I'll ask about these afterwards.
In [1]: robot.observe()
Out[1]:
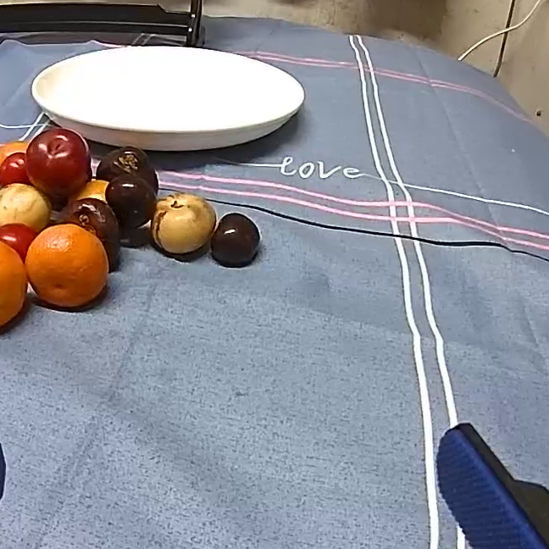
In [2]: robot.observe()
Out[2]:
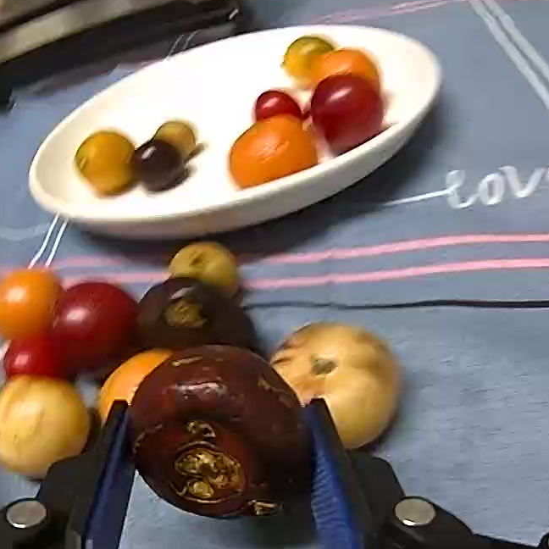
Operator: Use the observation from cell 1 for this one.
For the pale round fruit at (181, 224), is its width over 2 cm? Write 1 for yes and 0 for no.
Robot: 1
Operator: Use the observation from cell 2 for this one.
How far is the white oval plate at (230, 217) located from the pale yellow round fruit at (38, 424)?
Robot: 11 cm.
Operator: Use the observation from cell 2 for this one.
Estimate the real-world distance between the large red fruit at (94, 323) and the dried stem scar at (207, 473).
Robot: 10 cm.
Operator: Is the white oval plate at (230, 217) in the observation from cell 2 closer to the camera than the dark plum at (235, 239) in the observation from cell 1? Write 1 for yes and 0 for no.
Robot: 1
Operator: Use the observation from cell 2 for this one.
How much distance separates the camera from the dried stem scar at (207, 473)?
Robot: 11 cm.
